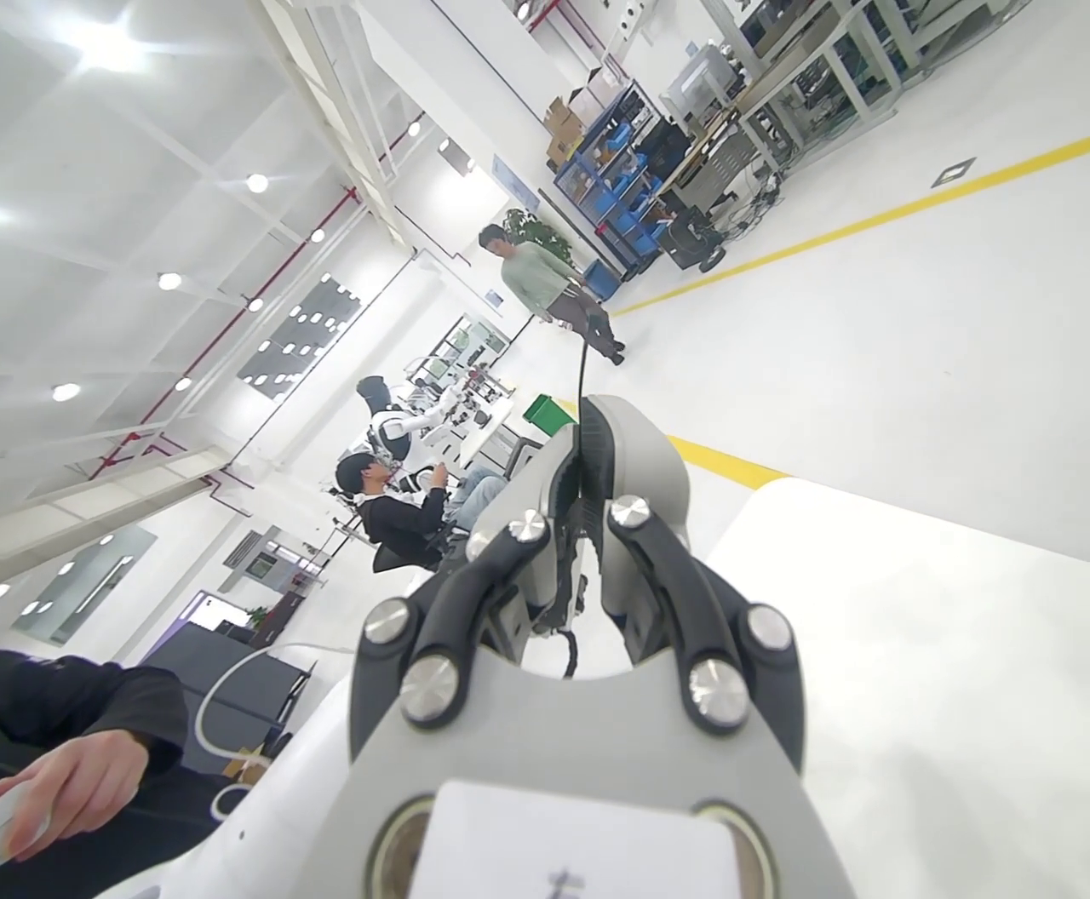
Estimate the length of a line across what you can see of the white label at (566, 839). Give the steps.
Actual size ≈ 3.6 cm
Edge pixels: (425, 839), (731, 839)
Size in pixels = 731 - 425 = 306 px
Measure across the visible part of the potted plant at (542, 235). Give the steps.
Actual size ≈ 99.2 cm
Edge pixels: (503, 220), (570, 247)
Size in pixels = √((570 - 503)² + (247 - 220)²) = 72 px
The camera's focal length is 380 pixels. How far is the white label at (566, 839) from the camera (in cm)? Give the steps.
Distance = focal length × actual size / size in pixels = 380 × 3.6 / 306 = 4.5 cm
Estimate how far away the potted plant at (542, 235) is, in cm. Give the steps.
Distance = focal length × actual size / size in pixels = 380 × 99.2 / 72 = 523.6 cm
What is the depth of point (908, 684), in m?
0.292
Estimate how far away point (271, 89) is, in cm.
429.9
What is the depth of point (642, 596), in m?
0.081
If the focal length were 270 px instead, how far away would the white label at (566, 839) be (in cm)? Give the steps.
Distance = focal length × actual size / size in pixels = 270 × 3.6 / 306 = 3.2 cm
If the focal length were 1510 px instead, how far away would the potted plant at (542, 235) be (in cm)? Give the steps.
Distance = focal length × actual size / size in pixels = 1510 × 99.2 / 72 = 2080.4 cm
